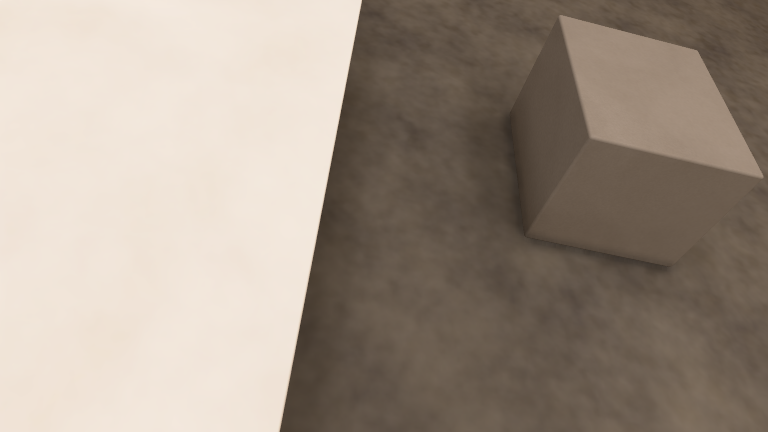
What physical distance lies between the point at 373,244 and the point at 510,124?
29.37 inches

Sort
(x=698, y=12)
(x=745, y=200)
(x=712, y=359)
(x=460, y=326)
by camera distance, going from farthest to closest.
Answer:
(x=698, y=12)
(x=745, y=200)
(x=712, y=359)
(x=460, y=326)

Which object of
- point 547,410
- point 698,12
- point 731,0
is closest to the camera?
point 547,410

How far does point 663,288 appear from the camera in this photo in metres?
1.590

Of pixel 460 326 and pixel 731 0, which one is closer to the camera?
pixel 460 326

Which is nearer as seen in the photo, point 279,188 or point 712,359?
point 279,188

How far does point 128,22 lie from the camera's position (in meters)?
0.590

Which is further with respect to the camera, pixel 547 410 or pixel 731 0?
pixel 731 0

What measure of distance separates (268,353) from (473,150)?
1.470 meters

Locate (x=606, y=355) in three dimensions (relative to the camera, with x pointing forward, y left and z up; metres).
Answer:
(1.400, -0.541, -0.339)

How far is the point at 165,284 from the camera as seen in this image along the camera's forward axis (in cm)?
41.0

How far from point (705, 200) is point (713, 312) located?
347 millimetres

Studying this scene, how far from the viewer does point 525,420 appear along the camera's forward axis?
124.1 cm

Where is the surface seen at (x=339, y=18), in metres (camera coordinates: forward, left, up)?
(0.685, 0.053, 0.235)

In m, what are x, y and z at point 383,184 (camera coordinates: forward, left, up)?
(1.604, 0.001, 0.088)

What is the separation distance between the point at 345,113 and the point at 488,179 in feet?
1.570

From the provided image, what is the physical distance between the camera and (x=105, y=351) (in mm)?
369

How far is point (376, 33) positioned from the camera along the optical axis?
6.864ft

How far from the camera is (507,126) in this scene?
1909 mm

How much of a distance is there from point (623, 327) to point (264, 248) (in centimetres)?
126.6

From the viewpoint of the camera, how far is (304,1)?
69.2cm

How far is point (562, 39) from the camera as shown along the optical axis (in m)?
1.606

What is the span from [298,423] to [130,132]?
79.5cm
